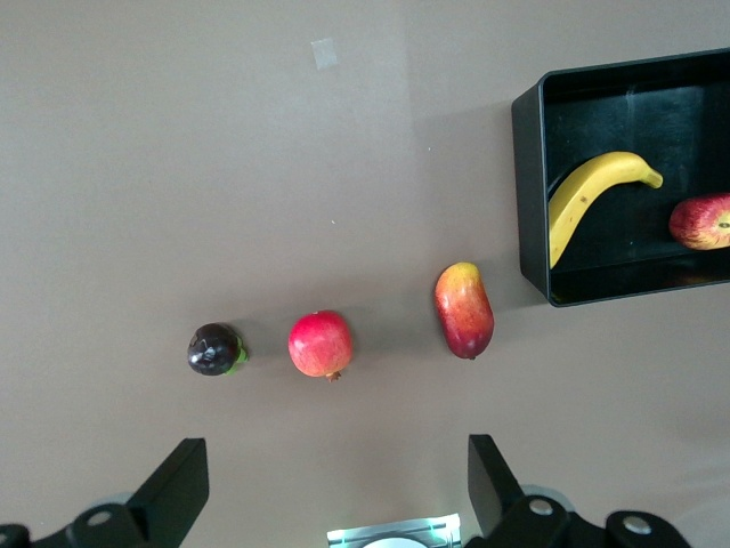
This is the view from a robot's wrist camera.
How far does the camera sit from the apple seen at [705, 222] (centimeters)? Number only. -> 51.1
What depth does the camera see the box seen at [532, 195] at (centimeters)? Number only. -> 48.6
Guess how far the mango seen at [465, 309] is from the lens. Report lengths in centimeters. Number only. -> 52.3
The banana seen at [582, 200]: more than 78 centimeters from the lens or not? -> no
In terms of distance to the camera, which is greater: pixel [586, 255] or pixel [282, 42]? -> pixel [586, 255]
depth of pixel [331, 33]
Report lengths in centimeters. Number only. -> 49.0
